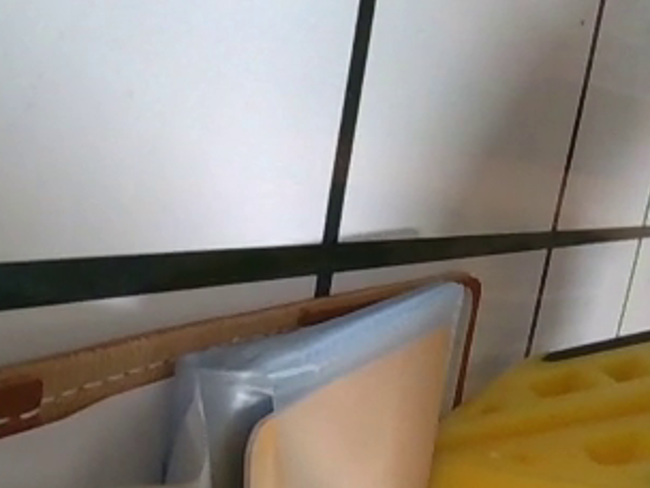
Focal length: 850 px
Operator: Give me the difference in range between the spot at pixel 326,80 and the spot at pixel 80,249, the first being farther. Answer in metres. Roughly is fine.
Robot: about 0.03 metres
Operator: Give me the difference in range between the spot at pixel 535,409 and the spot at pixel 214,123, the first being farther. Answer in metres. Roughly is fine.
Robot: about 0.06 metres
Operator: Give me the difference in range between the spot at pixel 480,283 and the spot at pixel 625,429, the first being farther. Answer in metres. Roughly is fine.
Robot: about 0.03 metres
